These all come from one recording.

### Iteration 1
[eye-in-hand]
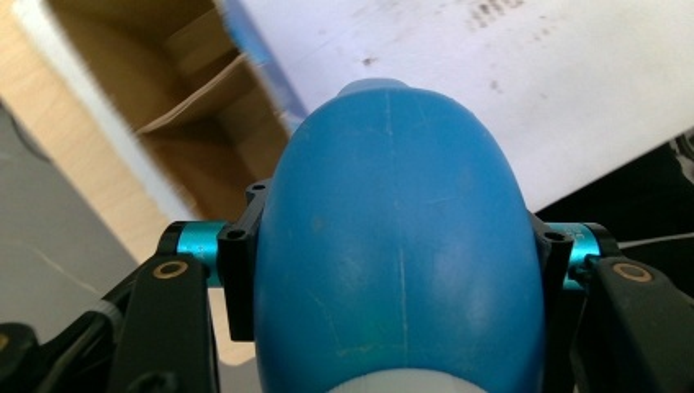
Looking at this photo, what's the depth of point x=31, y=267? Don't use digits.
One thousand two hundred sixty-seven millimetres.

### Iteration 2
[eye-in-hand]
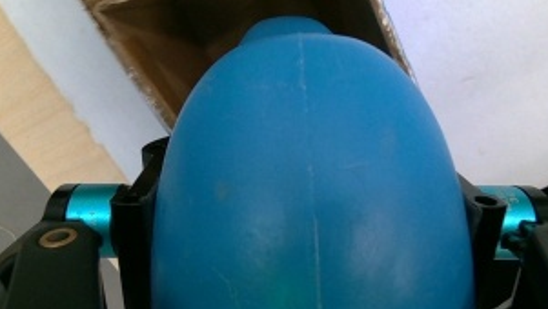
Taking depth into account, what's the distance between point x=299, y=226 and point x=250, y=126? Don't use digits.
Twenty-one millimetres.
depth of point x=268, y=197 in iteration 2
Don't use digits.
Sixty-seven millimetres.

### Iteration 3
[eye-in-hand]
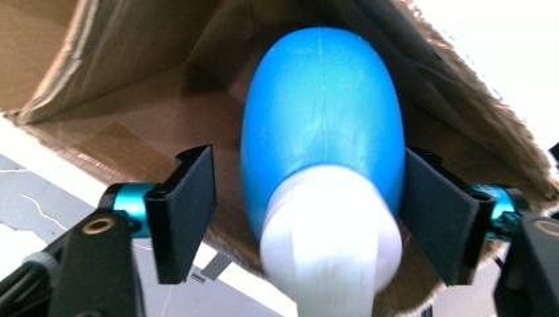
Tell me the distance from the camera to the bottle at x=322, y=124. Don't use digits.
Seventy-seven millimetres.
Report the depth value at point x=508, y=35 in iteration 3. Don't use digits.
Two hundred twenty-two millimetres.
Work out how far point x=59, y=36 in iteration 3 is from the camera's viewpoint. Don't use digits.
One hundred thirty-five millimetres.

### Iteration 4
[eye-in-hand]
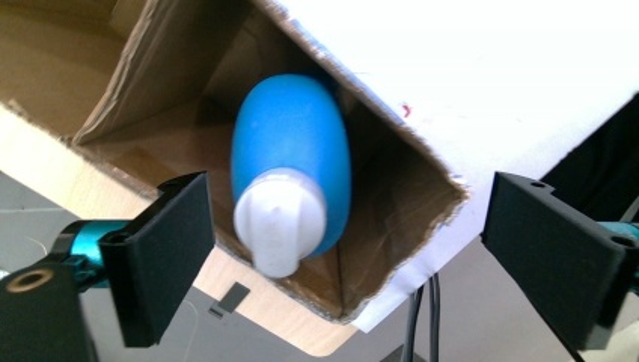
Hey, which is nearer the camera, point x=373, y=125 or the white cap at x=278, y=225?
The white cap at x=278, y=225.
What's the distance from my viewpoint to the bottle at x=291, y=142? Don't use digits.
One hundred thirty-one millimetres.
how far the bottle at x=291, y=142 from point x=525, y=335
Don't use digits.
One thousand four hundred sixty-eight millimetres.
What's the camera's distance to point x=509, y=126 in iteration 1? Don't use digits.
Four hundred eleven millimetres.
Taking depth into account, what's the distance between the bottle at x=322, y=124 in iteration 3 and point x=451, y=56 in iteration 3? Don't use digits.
Thirty-nine millimetres.
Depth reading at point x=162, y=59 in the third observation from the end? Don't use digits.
One hundred ninety-five millimetres.
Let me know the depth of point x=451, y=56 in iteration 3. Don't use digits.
Seventy-five millimetres.
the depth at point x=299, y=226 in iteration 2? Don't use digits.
Sixty-five millimetres.
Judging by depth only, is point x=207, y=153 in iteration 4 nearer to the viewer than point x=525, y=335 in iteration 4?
Yes.
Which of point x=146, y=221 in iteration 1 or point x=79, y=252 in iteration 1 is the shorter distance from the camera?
Point x=146, y=221 in iteration 1.
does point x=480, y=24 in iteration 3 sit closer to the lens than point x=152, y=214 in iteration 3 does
No.
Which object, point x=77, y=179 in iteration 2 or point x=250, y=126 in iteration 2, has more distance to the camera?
Point x=77, y=179 in iteration 2.
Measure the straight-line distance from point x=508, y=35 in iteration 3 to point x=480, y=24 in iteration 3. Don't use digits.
Twenty-five millimetres.
